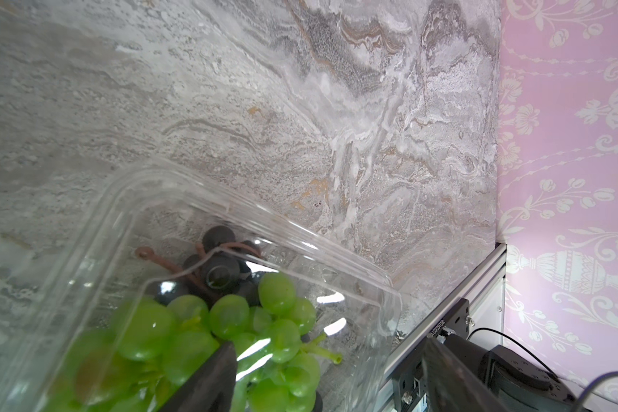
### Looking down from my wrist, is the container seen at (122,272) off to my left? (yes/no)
yes

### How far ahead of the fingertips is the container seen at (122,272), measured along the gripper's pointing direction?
3.9 cm

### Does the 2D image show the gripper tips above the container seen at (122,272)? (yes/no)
no

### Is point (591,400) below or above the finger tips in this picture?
below

